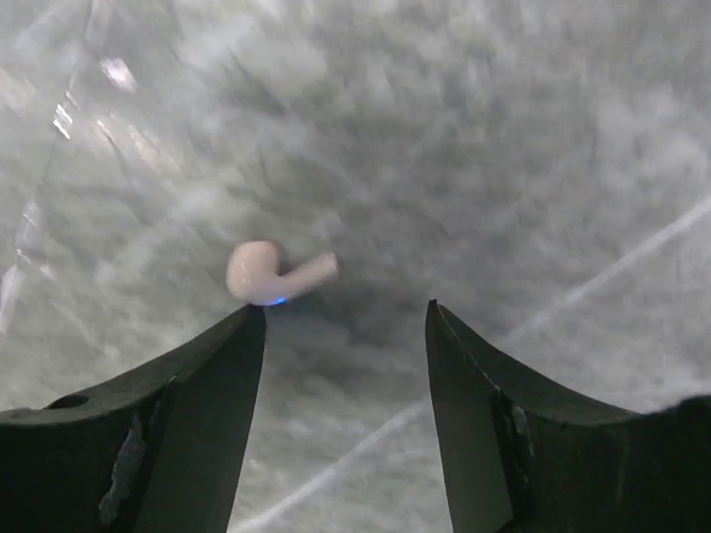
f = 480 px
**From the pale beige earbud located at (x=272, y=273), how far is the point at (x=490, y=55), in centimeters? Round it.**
9 cm

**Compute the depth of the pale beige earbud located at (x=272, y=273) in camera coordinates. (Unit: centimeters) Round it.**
15 cm

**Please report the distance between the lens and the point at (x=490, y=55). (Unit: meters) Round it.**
0.13 m

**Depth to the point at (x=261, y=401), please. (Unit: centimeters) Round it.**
17 cm

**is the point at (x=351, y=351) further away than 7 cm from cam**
Yes

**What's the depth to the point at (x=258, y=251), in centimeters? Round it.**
14 cm

